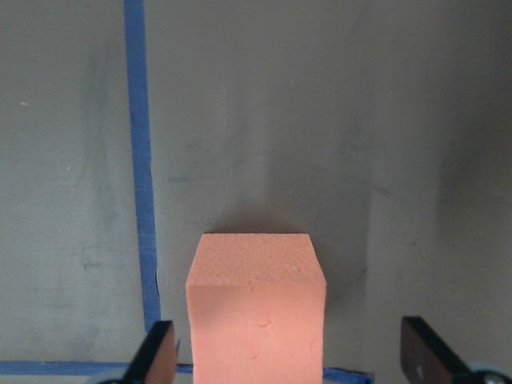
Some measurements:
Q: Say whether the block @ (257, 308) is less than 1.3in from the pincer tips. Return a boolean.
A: True
